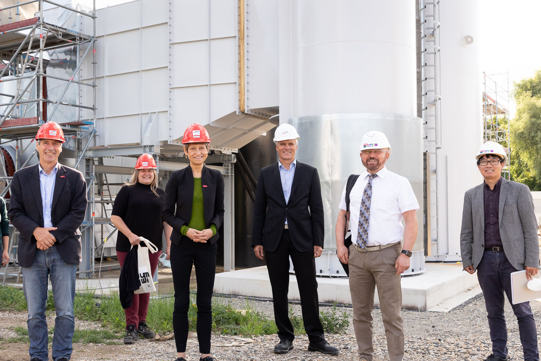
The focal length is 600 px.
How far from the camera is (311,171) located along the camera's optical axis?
6.14m

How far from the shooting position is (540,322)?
8.03 meters

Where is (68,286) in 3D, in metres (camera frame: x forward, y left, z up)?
(5.23, 1.79, -0.94)

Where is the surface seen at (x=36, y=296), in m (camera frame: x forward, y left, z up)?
(5.13, 2.04, -1.01)

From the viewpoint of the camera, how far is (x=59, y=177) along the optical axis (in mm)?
5272

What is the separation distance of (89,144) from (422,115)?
845cm

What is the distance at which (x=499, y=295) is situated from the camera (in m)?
5.62

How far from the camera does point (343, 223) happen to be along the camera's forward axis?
18.5ft

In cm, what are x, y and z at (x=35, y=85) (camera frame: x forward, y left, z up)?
(1483, 592, 240)

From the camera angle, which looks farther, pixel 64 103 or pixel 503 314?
pixel 64 103

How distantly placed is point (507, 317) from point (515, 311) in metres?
3.41

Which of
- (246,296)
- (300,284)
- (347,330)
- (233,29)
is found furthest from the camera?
(233,29)

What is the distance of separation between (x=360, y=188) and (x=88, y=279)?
9208 millimetres

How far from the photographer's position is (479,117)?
16.3m

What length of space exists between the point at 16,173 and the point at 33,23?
835 centimetres

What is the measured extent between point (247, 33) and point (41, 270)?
28.7 feet

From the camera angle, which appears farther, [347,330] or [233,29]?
[233,29]

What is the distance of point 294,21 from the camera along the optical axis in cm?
1116

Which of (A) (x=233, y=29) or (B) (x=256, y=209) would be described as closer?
(B) (x=256, y=209)

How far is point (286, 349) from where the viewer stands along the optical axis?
6.11 meters

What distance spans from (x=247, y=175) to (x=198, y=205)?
11.9m

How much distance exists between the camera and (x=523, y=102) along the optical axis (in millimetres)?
38101

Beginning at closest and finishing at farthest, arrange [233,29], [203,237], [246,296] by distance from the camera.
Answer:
[203,237], [246,296], [233,29]
